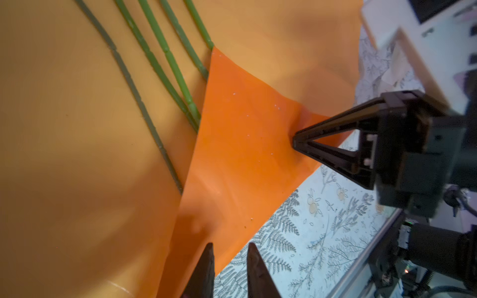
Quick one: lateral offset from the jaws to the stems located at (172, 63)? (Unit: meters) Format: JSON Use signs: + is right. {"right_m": -0.045}
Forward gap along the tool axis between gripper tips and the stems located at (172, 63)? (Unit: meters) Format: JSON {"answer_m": 0.089}
